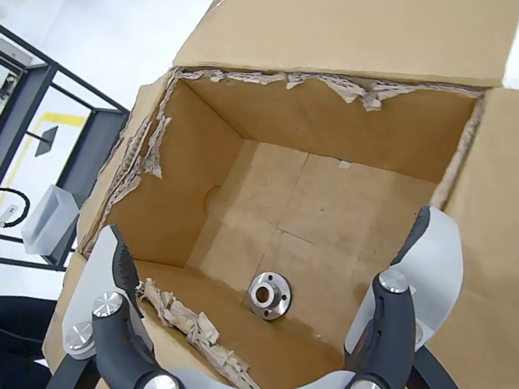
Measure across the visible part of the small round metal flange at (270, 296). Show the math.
True size ≈ 5.2 cm
Edge pixels: (248, 296), (291, 296)
Apparent size = 291 - 248 = 43 px
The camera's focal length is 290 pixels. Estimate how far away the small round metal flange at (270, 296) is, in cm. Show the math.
Depth = focal length · true size / apparent size = 290 · 5.2 / 43 = 35.1 cm
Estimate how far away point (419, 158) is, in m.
0.261
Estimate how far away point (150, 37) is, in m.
2.134
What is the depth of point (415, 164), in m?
0.276
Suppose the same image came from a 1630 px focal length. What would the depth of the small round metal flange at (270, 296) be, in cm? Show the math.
Depth = focal length · true size / apparent size = 1630 · 5.2 / 43 = 197.1 cm
